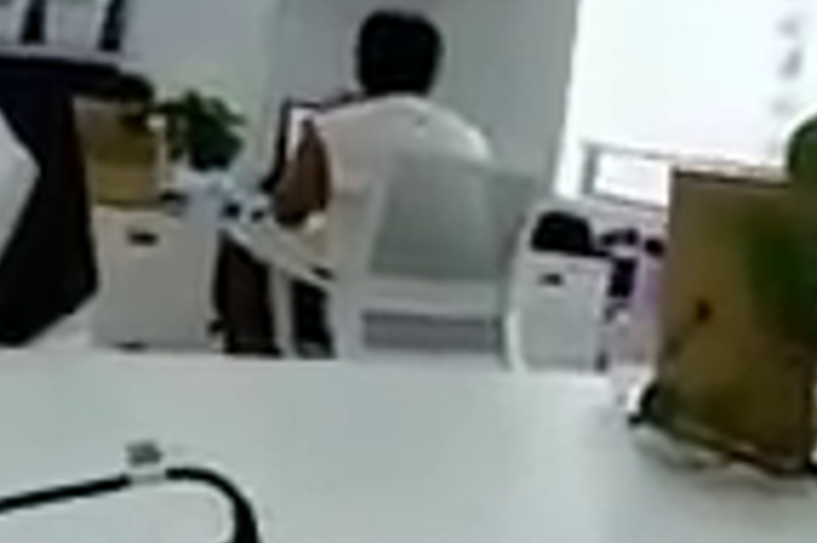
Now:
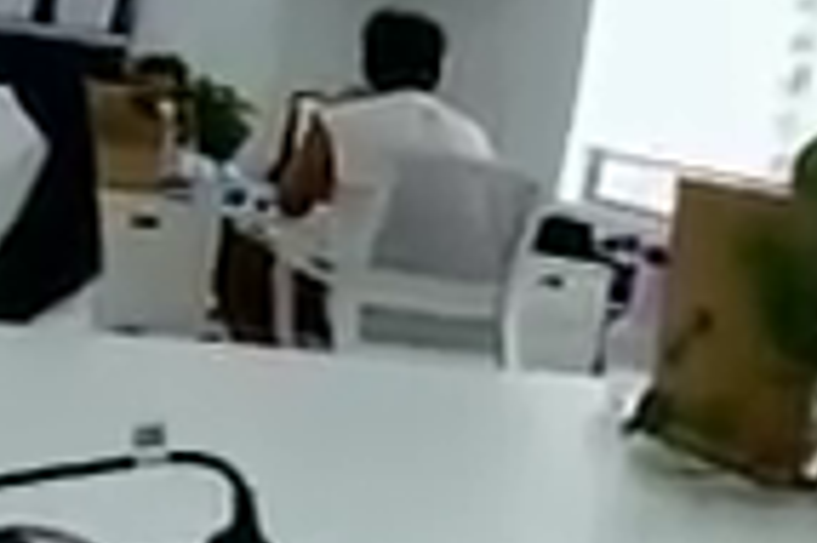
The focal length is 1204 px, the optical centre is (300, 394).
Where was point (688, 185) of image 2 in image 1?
[682, 175]
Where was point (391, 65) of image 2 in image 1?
[385, 69]
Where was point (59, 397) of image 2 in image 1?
[57, 418]
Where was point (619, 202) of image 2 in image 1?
[617, 196]
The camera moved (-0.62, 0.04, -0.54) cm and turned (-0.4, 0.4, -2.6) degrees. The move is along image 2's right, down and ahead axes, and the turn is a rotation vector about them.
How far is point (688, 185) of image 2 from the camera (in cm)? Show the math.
Same point in image 1: (682, 175)
Lens distortion: too large to triangulate
Depth by eye ~ 109.7 cm
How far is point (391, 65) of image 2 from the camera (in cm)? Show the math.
Same point in image 1: (385, 69)
Lens distortion: too large to triangulate
Depth by eye ~ 283.0 cm
